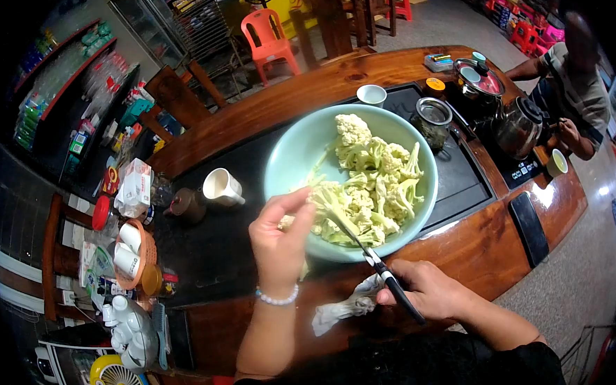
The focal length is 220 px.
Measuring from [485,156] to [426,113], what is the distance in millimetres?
200

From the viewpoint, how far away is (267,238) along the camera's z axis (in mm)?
238

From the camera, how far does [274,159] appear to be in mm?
409

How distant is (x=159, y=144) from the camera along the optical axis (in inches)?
64.35

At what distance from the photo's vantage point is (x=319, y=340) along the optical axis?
328 millimetres

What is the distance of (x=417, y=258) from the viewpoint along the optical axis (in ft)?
1.13

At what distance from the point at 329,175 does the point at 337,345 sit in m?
0.35

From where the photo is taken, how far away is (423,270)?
231 mm

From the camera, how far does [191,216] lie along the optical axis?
500 mm

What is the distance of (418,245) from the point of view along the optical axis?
356 mm

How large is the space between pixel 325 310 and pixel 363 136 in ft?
1.12

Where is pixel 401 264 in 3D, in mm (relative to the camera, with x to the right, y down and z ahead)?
(126, 96, 260)

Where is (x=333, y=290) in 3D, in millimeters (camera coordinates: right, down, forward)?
(49, 189, 385)

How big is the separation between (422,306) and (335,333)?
197 mm

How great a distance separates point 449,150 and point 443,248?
24.5cm

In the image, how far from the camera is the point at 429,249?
0.35 meters

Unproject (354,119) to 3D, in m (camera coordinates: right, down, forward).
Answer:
(0.093, -0.148, 0.412)
